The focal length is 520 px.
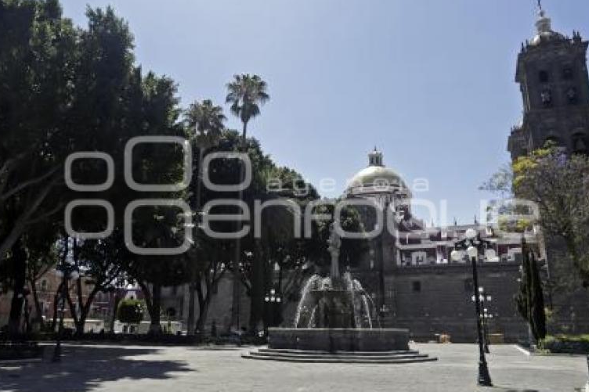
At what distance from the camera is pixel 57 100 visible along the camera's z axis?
21.0m

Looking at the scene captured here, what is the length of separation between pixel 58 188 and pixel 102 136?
4326 millimetres

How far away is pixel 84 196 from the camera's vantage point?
965 inches

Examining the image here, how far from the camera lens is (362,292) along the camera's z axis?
88.5 feet

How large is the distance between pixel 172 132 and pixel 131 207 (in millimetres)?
4570

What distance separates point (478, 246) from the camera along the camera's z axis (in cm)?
1571

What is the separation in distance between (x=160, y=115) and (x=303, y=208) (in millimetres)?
22067

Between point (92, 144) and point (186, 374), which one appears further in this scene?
point (92, 144)

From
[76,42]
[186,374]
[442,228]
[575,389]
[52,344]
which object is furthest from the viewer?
[442,228]

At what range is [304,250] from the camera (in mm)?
46321

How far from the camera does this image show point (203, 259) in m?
36.1

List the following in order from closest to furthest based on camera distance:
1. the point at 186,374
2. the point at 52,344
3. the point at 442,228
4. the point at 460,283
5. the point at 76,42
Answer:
the point at 186,374 → the point at 76,42 → the point at 52,344 → the point at 460,283 → the point at 442,228

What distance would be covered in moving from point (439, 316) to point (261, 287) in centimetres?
2614

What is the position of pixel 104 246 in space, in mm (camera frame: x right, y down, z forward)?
(-13640, 3656, 37229)

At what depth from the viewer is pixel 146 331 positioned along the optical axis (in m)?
58.9

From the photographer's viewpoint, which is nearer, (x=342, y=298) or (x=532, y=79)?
(x=342, y=298)

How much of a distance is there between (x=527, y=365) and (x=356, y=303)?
7.79 meters

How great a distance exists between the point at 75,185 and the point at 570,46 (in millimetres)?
42012

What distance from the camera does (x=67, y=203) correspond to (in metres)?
24.8

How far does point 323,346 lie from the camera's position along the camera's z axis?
21108mm

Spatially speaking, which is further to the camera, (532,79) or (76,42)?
(532,79)

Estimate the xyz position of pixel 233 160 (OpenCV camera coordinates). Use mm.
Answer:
(-4700, -2750, 39730)

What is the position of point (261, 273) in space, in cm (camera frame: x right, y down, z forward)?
(-237, 563, 3786)
